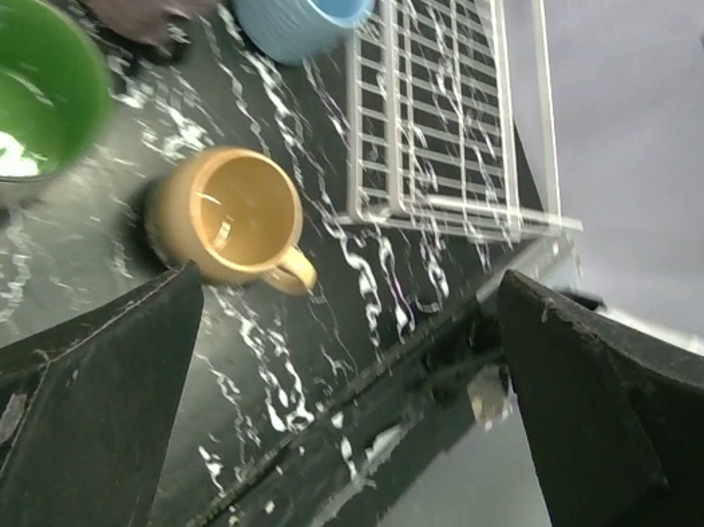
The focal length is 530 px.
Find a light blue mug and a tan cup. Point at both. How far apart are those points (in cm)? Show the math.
Light blue mug: at (301, 6), depth: about 43.1 cm
Tan cup: at (226, 213), depth: about 42.0 cm
Difference across the image: about 18.0 cm
Depth difference = 43.1 - 42.0 = 1.1 cm
Total distance = sqrt(difference across the image^2 + depth difference^2) = sqrt(18.0^2 + 1.1^2) = 18.0 cm
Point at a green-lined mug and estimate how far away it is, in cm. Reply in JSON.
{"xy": [22, 79], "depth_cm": 34.6}
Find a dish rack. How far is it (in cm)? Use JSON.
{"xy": [432, 75], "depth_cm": 66.2}
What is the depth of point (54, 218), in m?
0.360
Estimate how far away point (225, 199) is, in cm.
41.4
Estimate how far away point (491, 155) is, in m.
0.725
